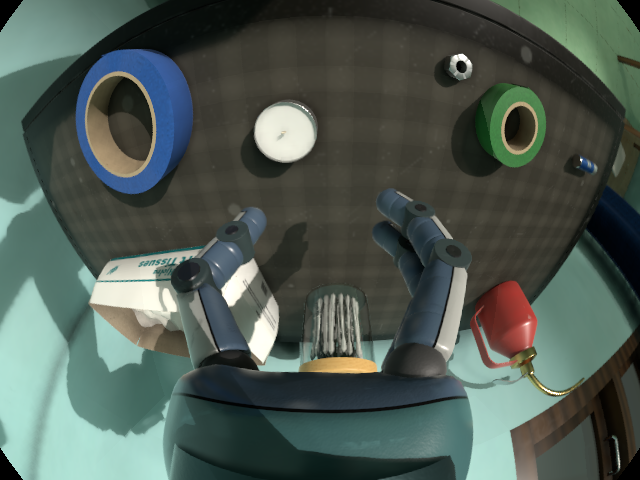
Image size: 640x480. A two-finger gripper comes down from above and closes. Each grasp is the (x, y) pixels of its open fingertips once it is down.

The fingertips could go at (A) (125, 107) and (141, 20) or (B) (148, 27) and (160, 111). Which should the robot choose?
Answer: A

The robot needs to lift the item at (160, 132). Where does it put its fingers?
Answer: [[140, 147], [156, 193]]

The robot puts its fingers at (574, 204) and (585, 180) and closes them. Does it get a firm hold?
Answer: No

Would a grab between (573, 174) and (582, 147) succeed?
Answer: Yes

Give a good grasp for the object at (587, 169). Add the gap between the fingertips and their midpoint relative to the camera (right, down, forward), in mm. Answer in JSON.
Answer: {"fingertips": [[577, 177], [587, 149]], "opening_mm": 36, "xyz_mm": [282, -82, 118]}

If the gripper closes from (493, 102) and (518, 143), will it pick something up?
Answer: No

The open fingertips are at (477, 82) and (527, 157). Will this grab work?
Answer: Yes

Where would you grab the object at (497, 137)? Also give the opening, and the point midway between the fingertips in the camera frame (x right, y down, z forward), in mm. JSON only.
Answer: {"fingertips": [[493, 170], [519, 72]], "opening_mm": 85, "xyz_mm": [141, -88, 115]}

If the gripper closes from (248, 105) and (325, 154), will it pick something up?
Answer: Yes

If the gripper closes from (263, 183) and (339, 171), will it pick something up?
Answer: No

